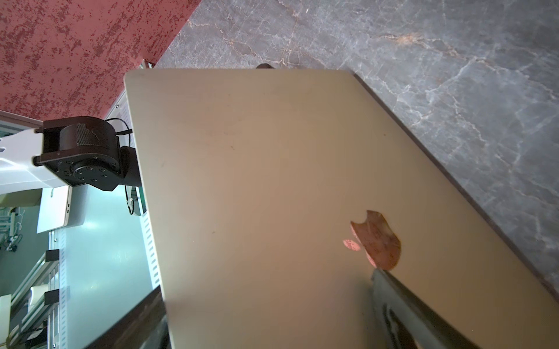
1. Compute the lateral displacement of the laptop lid located at (272, 181) from the center of the fingertips.
It's 0.3 cm left.
2. For alignment with the laptop lid located at (272, 181), how much vertical motion in the tool frame does the gripper need?
Estimate: 3.3 cm up.
3. how far is the laptop lid located at (272, 181) in front of gripper along the direction its pointing
Roughly 3.6 cm.
